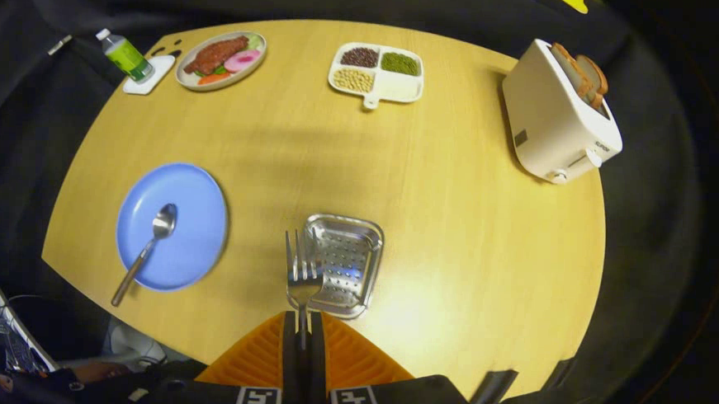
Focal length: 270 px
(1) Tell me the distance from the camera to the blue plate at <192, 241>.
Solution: Approx. 0.320 metres
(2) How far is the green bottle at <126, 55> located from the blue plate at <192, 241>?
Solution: Approx. 0.521 metres
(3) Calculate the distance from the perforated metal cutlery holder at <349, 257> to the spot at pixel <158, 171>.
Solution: Approx. 0.328 metres
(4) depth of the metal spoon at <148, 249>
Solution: Approx. 0.304 metres
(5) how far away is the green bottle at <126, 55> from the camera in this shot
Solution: Approx. 0.338 metres
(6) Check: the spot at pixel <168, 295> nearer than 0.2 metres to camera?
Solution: No
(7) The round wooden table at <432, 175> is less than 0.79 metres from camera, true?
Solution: Yes
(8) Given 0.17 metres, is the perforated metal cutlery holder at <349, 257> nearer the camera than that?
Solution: No
